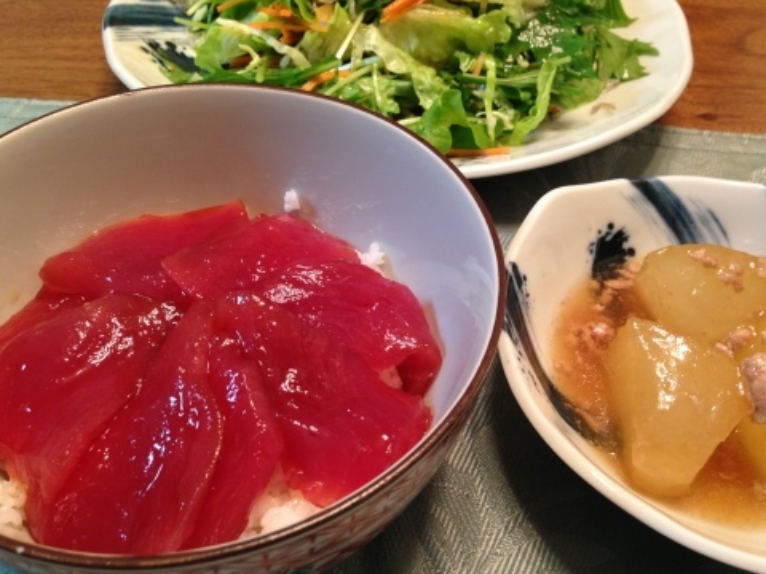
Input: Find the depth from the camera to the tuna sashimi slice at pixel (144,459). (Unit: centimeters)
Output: 26.6 cm.
